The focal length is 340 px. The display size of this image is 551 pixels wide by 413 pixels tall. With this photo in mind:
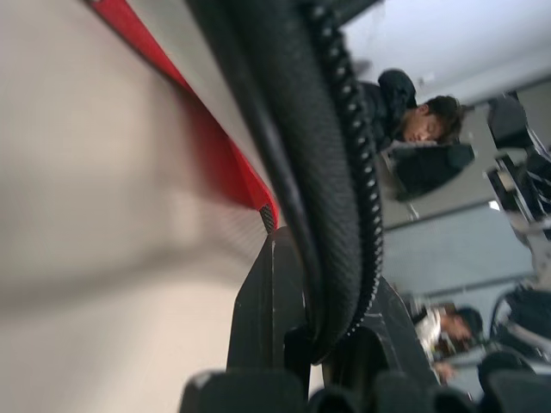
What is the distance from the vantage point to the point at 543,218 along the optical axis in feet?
0.897

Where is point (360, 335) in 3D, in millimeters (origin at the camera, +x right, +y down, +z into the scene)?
(16, 23, 62)

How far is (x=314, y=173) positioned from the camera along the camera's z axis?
4.5cm

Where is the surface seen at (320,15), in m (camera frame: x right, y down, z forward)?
(0.005, -0.020, 0.035)

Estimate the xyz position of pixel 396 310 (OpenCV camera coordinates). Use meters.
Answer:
(0.024, 0.020, 0.068)

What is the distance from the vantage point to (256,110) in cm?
4.0

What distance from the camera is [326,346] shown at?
0.062 meters

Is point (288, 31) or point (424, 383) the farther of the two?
point (424, 383)

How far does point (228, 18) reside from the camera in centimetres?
3.5

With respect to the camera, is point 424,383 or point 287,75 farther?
point 424,383

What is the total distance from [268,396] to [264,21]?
0.155ft

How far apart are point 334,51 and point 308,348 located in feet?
0.164

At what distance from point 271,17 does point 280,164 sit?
1.7cm

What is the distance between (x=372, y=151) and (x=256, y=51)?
0.020 metres

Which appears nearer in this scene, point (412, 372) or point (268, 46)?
point (268, 46)

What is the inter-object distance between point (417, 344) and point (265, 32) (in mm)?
58

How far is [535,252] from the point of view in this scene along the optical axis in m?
0.310

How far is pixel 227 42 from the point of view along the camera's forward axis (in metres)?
0.036

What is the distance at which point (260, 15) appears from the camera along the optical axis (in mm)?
34

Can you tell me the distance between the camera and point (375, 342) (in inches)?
2.38

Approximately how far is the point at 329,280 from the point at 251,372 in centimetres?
1.9
